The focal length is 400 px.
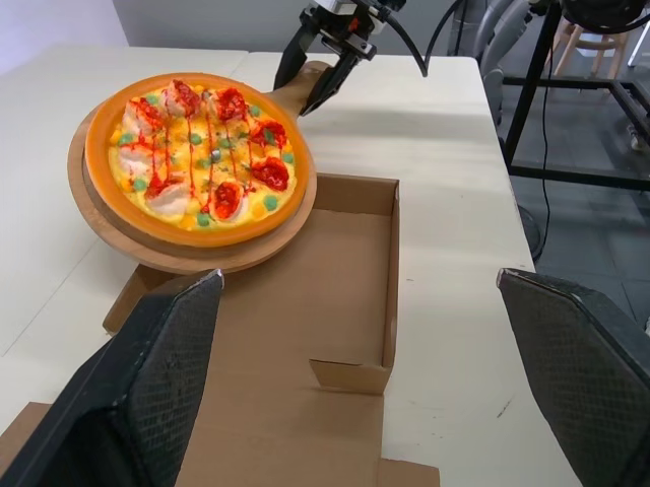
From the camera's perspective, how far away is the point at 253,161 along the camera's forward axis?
0.323m

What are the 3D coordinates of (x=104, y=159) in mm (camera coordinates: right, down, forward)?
(-161, -61, 289)

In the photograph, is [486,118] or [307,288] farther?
[486,118]

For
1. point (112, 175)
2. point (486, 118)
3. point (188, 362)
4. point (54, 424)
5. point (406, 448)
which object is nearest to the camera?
point (54, 424)

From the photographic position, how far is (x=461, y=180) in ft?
1.412

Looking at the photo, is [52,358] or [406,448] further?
[52,358]

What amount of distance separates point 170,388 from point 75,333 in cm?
29.2

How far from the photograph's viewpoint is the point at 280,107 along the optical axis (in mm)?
359

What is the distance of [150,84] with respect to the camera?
332 millimetres

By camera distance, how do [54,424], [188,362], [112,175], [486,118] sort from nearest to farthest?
[54,424] → [188,362] → [112,175] → [486,118]

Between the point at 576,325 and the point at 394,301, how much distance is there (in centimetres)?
20.6

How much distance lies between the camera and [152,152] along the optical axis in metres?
0.301

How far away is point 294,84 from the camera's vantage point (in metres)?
0.398

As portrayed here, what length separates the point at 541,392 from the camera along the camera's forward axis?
8.1 centimetres

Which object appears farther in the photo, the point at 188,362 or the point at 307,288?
the point at 307,288

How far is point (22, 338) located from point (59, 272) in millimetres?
67

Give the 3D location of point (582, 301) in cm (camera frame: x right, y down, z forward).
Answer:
(4.6, 1.0, 7.1)

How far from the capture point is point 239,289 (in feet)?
1.073

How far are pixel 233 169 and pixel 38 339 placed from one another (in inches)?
7.68

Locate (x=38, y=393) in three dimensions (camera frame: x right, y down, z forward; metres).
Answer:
(-0.195, 0.101, 0.270)

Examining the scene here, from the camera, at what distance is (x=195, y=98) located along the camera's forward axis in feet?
1.055

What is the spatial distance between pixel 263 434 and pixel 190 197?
0.555 ft

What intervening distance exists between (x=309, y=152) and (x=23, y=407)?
0.915 ft
